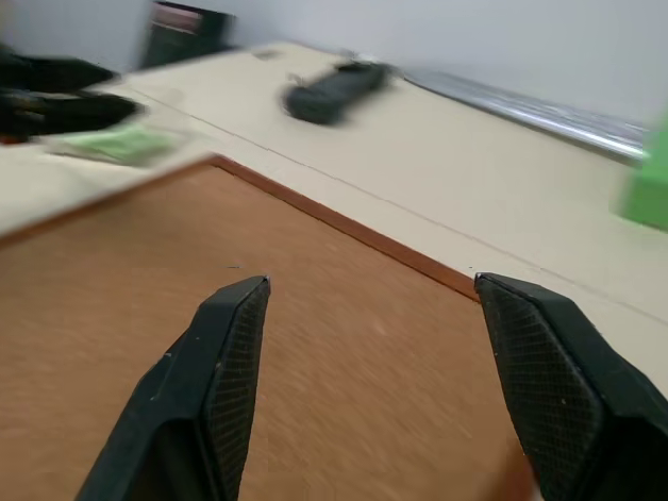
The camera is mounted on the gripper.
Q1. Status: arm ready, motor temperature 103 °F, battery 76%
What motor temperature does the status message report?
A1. The motor temperature is reported as 103 °F.

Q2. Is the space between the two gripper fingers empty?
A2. Yes, it's empty

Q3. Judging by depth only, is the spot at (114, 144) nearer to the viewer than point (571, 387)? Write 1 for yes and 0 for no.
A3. 0

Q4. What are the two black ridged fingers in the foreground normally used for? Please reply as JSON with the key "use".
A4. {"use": "gripping and holding objects"}

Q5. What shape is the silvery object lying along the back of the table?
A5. Long and thin

